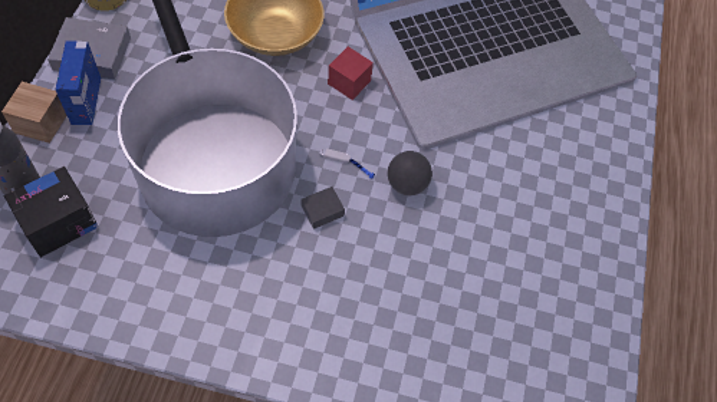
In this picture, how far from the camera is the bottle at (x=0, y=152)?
Approximately 89.4 centimetres.
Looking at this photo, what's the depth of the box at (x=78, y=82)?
Depth: 97.3 centimetres.
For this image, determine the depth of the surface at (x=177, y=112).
Depth: 104.1 centimetres.
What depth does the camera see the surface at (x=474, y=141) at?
Maybe 105.9 centimetres.
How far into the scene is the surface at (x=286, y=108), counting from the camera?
About 97.7 centimetres from the camera.
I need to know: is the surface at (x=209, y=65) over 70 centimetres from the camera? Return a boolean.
True
